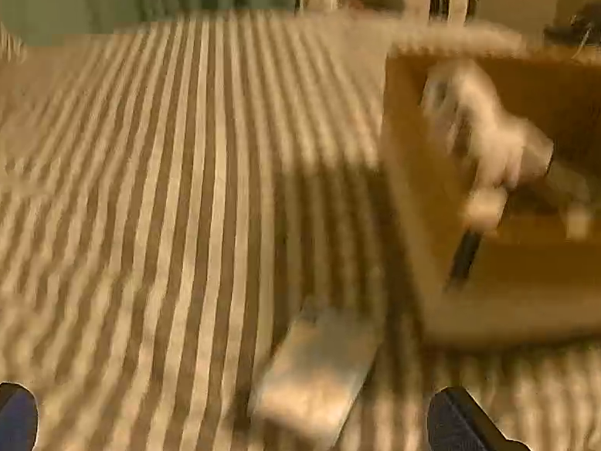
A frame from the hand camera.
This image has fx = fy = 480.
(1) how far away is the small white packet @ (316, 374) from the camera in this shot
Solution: 24.9 centimeters
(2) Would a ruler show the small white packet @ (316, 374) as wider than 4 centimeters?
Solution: Yes
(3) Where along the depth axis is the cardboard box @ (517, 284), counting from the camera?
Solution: 20.1 centimeters
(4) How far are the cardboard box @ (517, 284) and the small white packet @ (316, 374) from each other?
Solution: 11.7 centimeters
